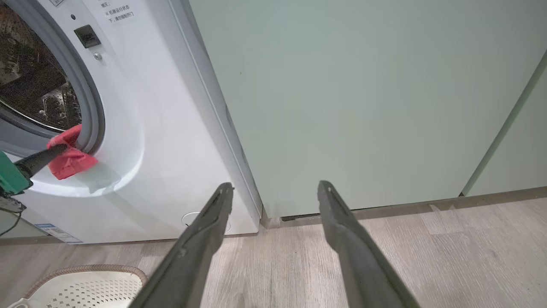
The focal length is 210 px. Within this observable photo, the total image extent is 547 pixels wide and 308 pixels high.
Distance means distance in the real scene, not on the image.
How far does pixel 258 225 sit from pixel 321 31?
1.403 feet

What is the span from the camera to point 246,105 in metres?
0.279

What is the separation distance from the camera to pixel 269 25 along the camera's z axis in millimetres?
217

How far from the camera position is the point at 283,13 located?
0.689ft

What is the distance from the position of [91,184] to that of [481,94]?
0.689m

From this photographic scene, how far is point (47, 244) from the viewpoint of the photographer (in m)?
0.661

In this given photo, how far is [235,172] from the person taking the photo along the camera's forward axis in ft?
1.237

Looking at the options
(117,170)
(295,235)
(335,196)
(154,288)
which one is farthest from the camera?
(295,235)

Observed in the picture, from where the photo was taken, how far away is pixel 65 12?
0.212m

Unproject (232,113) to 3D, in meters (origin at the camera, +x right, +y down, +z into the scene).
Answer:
(-0.057, -0.059, 0.287)

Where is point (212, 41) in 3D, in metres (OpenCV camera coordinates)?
(-0.068, -0.126, 0.226)

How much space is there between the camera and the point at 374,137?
1.044 ft

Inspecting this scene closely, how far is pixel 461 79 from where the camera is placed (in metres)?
0.258

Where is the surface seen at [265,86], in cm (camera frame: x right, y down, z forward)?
(-1.1, -8.7, 26.2)

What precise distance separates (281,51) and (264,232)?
0.443 meters

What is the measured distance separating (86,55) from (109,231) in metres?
0.470

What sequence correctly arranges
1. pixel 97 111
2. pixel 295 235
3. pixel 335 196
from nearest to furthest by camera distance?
1. pixel 335 196
2. pixel 97 111
3. pixel 295 235

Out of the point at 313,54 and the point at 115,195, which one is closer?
the point at 313,54

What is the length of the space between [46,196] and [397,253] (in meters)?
0.772

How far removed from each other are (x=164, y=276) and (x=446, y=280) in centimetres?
53.9

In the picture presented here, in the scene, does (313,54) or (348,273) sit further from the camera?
(313,54)

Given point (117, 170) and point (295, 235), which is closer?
point (117, 170)

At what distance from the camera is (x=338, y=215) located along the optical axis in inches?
3.19
